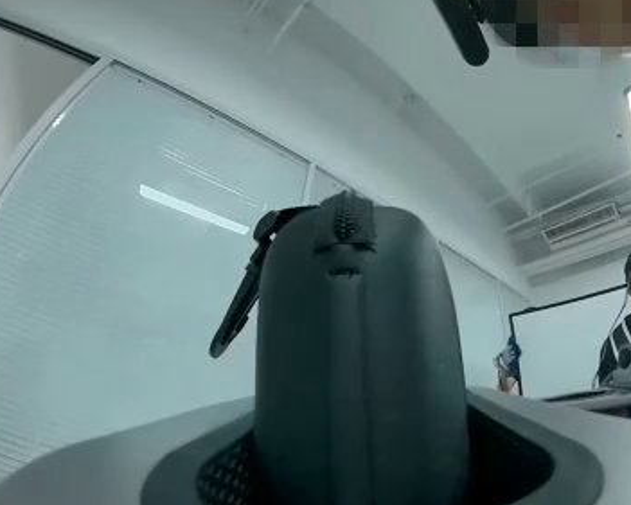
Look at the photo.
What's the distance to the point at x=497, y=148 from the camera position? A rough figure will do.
211 cm

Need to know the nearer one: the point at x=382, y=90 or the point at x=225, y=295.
The point at x=225, y=295

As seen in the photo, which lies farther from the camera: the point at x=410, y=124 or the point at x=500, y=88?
The point at x=410, y=124

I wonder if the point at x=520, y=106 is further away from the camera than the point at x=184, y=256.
Yep

